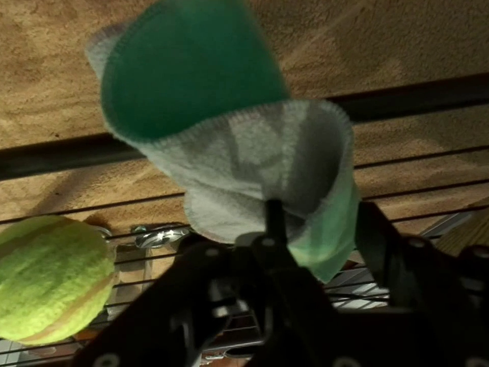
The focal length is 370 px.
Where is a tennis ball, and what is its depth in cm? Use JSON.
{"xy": [43, 268], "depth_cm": 16.6}
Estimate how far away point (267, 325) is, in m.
0.106
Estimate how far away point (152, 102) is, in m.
0.155
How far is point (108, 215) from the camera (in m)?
0.416
